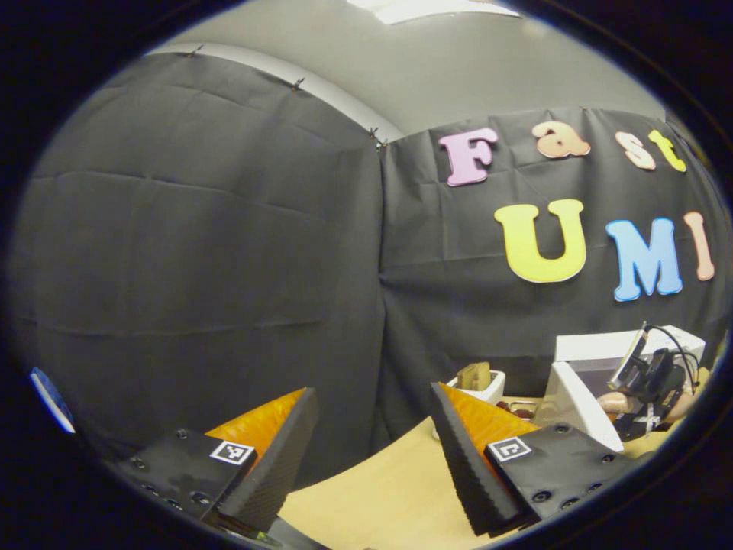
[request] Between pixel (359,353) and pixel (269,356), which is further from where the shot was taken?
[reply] pixel (359,353)
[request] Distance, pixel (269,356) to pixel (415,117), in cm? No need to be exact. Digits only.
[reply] 303
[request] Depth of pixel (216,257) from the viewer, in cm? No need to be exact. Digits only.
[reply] 55
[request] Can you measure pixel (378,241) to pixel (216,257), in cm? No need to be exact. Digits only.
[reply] 68
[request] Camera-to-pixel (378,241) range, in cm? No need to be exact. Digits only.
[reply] 105
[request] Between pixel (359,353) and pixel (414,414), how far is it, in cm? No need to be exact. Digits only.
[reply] 44
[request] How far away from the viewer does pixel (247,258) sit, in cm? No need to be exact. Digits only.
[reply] 62
